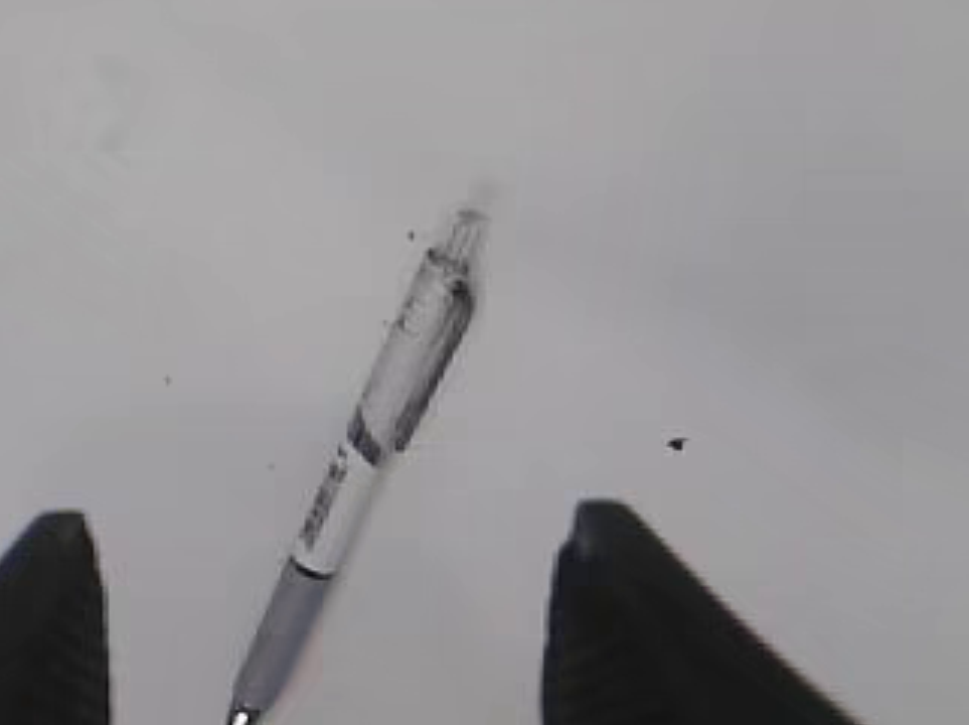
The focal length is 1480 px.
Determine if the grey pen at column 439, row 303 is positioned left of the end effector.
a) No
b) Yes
a
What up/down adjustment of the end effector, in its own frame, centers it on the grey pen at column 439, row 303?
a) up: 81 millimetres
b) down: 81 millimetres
b
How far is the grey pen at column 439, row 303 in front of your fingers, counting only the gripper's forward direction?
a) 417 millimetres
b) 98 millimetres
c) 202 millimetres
c
